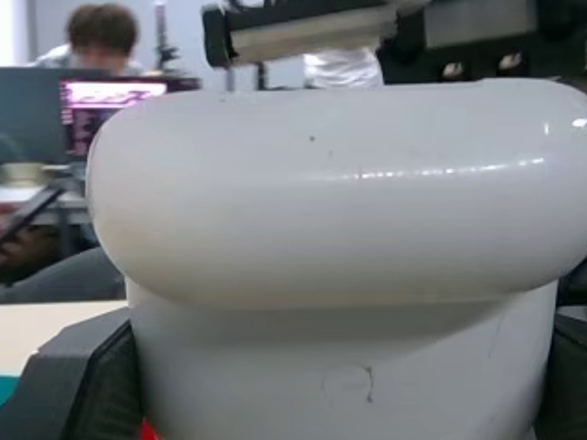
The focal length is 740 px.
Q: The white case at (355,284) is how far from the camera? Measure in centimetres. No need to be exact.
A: 8 centimeters
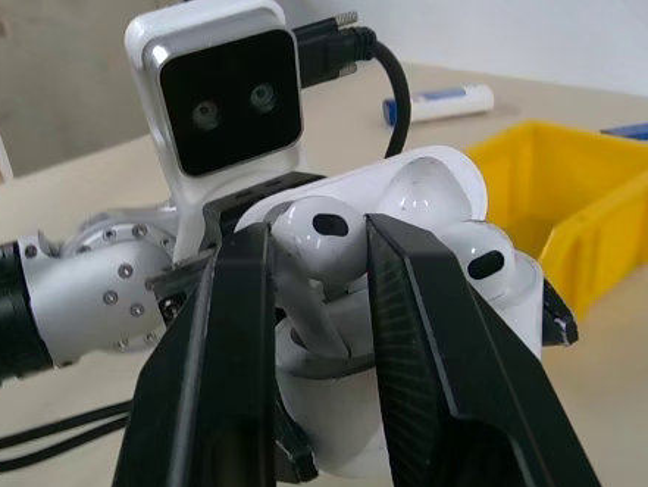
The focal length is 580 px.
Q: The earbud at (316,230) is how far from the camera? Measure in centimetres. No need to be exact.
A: 10 centimeters
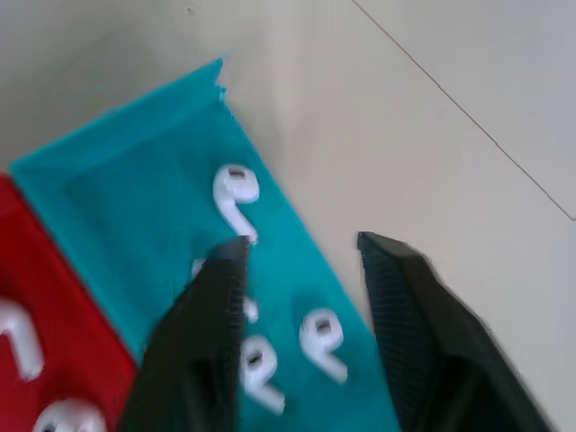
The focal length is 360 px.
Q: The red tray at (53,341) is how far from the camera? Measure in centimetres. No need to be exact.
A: 15 centimeters
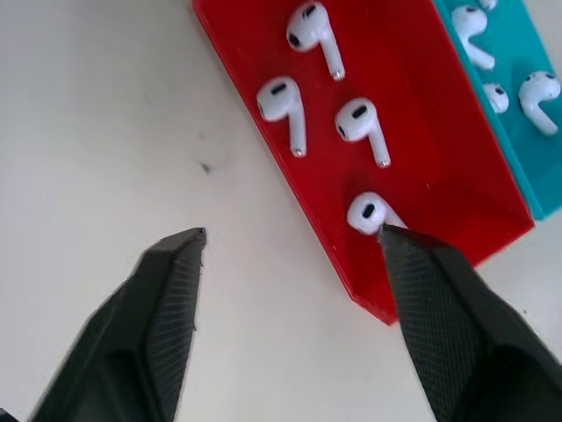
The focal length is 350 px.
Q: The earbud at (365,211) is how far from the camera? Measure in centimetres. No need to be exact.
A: 18 centimeters
